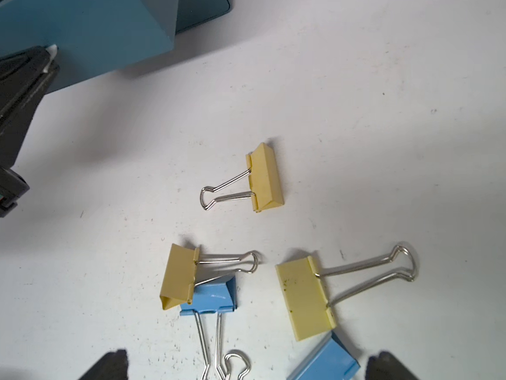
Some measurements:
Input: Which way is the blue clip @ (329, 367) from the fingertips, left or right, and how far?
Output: About 5.6 centimeters to the right, I think.
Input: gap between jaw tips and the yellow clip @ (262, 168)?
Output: Estimated at 17.7 centimeters.
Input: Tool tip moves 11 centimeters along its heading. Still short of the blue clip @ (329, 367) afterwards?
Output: No.
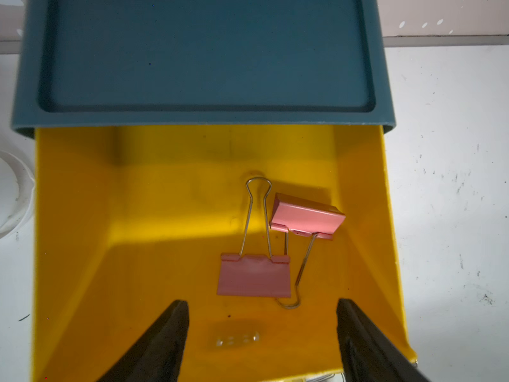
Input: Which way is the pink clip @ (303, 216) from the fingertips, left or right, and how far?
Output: About 3.0 centimeters to the right, I think.
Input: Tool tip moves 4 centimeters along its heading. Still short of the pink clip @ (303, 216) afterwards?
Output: Yes.
